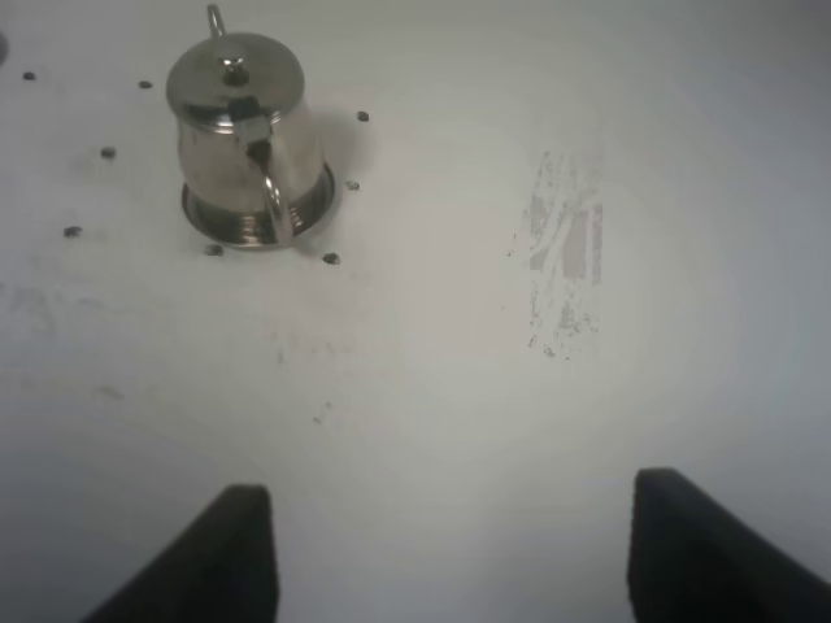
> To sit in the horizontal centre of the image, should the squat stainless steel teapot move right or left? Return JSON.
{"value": "right"}
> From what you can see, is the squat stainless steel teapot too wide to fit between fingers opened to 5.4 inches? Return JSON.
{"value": false}
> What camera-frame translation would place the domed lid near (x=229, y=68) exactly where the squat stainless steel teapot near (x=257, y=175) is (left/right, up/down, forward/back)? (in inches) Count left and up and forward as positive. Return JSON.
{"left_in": -0.5, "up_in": -2.1, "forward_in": 0.4}
